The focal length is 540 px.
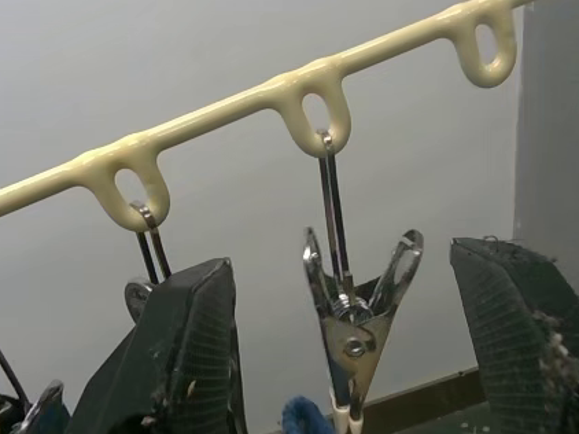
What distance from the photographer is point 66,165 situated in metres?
0.134

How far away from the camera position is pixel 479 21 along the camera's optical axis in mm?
139

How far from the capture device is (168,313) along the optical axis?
8.0 cm

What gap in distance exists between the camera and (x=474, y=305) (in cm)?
9.7

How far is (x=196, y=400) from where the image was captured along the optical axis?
0.075 metres

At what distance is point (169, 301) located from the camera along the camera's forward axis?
0.083m

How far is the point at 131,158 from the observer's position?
13.6cm

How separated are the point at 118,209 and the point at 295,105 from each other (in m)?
0.053

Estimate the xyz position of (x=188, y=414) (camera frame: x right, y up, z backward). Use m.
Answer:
(-0.013, -0.026, -0.070)

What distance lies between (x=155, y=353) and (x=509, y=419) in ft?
0.175

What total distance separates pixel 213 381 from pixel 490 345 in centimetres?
4.5

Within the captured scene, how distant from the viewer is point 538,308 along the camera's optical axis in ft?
0.238

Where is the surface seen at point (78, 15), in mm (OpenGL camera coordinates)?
(-262, 251, -689)

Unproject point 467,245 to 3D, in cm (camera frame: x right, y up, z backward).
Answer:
(3.4, -0.5, -10.3)

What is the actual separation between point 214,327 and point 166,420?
25mm

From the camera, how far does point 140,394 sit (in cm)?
6.7
